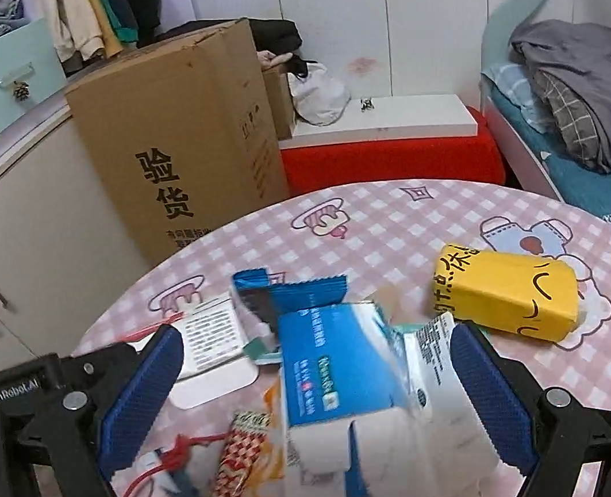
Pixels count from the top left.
sensor-to-blue-and-white carton at (344,374) distance	0.14 meters.
the red-and-white bench at (390,144) distance from viewpoint	1.10 meters.
distant one of the point at (480,242), the yellow juice carton at (505,297)	The point at (480,242).
the red-and-white bench at (390,144) to the point at (416,476) straight line	1.11 meters.
